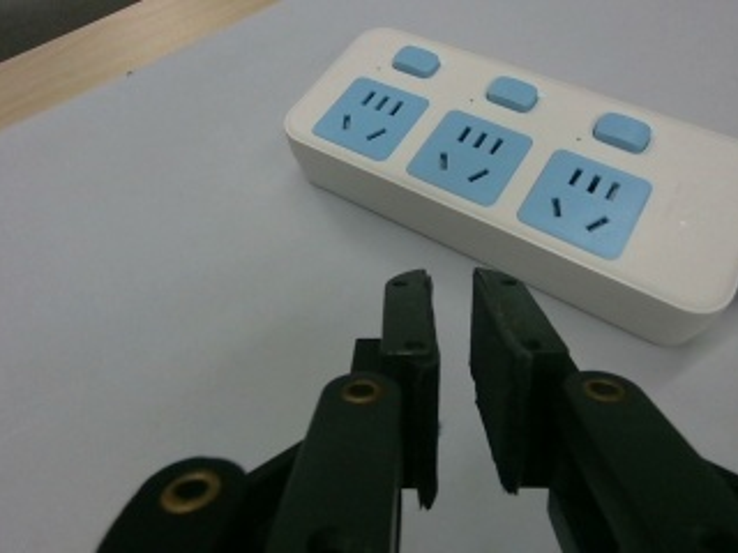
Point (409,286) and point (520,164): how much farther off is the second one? 6.9 cm
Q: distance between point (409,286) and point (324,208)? 11.9 cm
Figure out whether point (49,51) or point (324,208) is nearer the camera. point (324,208)
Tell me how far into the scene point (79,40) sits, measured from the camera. 33.9 cm
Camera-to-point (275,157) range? 22.9 cm
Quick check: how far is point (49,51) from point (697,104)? 37.9 cm
